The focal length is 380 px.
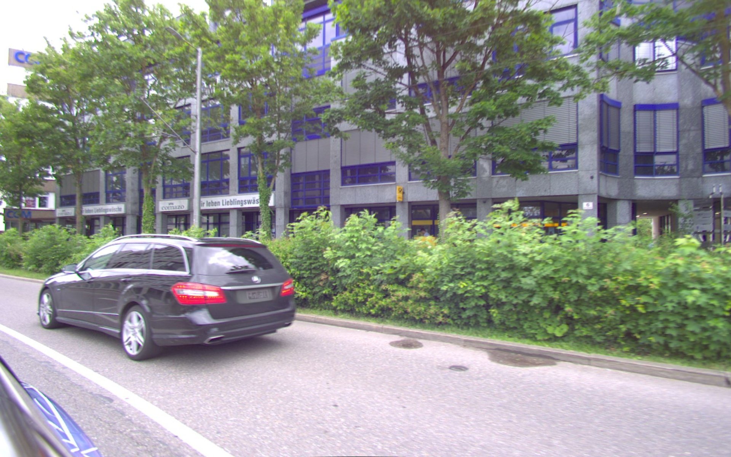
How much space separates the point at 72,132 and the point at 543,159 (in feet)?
88.4

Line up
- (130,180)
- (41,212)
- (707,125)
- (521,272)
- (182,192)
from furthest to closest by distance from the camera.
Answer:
(41,212), (130,180), (182,192), (707,125), (521,272)

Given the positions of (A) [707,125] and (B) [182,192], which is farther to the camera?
(B) [182,192]

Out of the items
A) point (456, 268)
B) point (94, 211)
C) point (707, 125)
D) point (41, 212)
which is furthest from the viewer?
point (41, 212)

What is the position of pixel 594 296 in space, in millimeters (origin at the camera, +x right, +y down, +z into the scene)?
(2947, 847, 4770)

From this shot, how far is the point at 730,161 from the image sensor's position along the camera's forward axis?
1481 cm

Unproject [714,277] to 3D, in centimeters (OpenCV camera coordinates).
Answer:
(397, 54, 426)

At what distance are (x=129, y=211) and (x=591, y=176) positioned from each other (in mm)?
29809

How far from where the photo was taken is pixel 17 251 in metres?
15.2

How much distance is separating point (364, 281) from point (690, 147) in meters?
16.6

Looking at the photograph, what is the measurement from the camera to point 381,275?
6.88m

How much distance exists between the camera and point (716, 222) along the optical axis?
12.6 meters

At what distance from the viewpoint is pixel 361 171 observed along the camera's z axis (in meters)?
18.9

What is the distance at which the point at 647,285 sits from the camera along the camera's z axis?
4.49 m

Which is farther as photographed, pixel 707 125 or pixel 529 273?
pixel 707 125

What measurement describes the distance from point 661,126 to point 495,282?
51.4 ft

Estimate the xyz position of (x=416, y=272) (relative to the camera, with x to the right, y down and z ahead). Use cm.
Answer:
(95, 73, 632)

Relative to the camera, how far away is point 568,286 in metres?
4.98

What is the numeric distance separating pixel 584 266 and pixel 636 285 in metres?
0.59

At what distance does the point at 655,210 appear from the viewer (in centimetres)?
2293

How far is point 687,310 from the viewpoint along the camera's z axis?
4.18 m

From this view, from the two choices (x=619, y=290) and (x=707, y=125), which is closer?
(x=619, y=290)

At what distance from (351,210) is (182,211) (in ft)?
38.9
